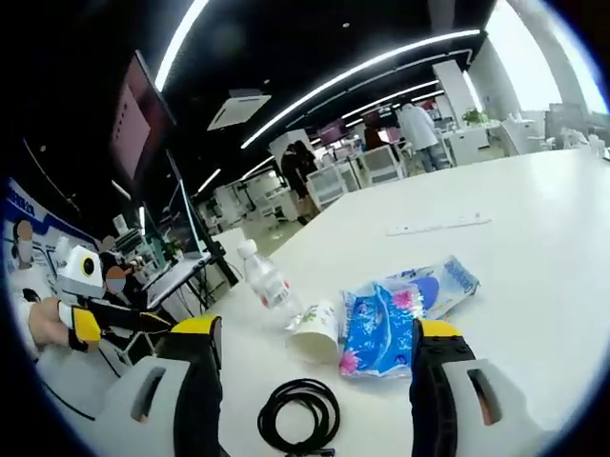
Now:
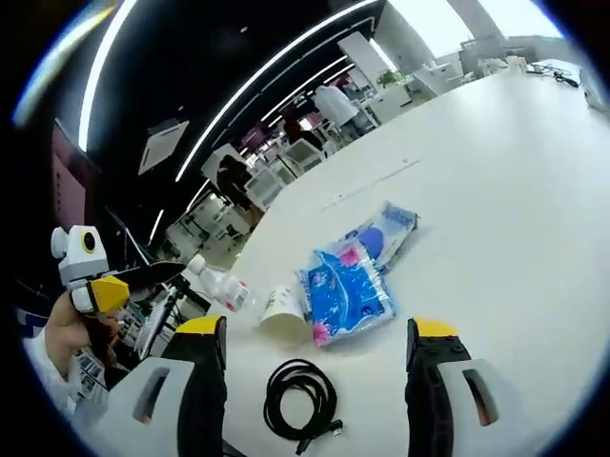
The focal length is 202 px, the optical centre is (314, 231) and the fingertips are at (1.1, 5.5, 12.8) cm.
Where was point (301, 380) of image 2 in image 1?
[309, 398]
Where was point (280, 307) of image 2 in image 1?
[320, 326]
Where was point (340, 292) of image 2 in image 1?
[385, 333]
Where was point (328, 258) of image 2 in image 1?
[382, 293]
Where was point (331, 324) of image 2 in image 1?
[362, 358]
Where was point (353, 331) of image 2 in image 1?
[384, 376]
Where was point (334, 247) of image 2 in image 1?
[391, 283]
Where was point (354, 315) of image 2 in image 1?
[388, 360]
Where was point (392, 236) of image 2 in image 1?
[448, 293]
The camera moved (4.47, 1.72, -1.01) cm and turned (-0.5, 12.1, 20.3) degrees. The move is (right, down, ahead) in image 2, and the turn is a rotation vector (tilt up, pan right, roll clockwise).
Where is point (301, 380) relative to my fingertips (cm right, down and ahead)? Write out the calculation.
Match in image 1: (309, 398)
Lens distortion: too large to triangulate
Depth by eye ~ 19.8 cm
Right of the camera ~ -1.6 cm
Down from the camera ~ 18.3 cm
Offset = (right, down, depth) - fingertips = (-1.6, 18.3, 19.8) - (1.1, 5.5, 12.8) = (-2.7, 12.8, 7.0) cm
Would the fingertips close on that exact spot? no
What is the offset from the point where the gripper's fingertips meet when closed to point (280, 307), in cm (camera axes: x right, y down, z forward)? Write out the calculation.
Match in image 1: (320, 326)
Lens distortion: too large to triangulate
Depth by eye ~ 24.8 cm
Right of the camera ~ -4.4 cm
Down from the camera ~ 10.0 cm
Offset = (right, down, depth) - fingertips = (-4.4, 10.0, 24.8) - (1.1, 5.5, 12.8) = (-5.5, 4.5, 12.0) cm
Would the fingertips close on that exact spot? no
